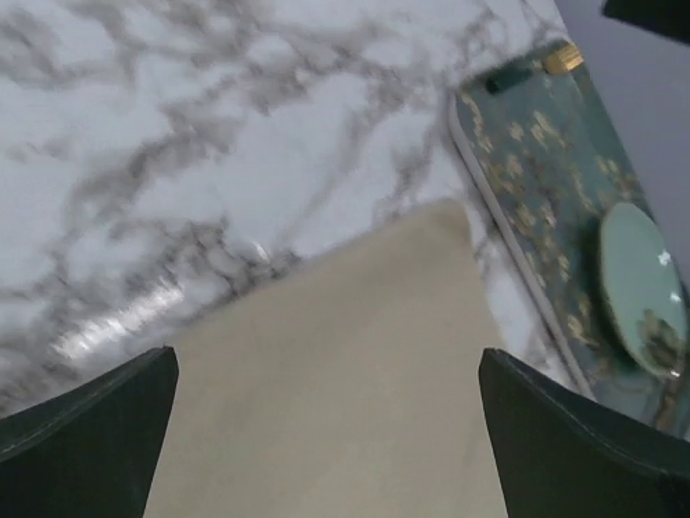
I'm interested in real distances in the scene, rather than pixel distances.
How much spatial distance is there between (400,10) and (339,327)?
319 millimetres

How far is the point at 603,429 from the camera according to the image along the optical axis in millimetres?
87

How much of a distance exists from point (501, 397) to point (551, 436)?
0.105ft

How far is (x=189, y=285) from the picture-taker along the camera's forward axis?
31.7 cm

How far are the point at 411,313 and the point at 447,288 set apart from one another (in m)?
0.049

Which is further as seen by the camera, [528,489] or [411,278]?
[411,278]

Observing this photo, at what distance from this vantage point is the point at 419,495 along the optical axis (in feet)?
1.205

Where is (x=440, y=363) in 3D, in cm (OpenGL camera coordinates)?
(7.4, -8.1, -41.6)

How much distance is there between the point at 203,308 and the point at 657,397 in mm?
518

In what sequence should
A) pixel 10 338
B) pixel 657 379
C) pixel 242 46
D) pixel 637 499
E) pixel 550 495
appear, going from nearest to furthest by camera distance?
pixel 637 499, pixel 550 495, pixel 10 338, pixel 242 46, pixel 657 379

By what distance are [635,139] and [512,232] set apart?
0.362 metres

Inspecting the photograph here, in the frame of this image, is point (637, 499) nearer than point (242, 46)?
Yes

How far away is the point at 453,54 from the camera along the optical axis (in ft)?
1.800

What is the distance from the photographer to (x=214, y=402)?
30.4 cm

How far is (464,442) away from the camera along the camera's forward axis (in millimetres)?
407

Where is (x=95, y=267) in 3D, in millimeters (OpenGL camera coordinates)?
(-133, -5, -288)

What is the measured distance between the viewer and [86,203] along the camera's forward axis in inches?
11.67

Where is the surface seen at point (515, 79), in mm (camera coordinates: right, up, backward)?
(183, 191, -590)

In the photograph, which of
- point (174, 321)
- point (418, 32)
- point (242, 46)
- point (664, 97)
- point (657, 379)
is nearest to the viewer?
point (174, 321)

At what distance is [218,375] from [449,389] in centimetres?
18.8

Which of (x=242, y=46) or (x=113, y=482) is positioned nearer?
(x=113, y=482)

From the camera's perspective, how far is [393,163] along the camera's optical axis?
1.481ft

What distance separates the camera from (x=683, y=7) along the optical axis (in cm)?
23.2
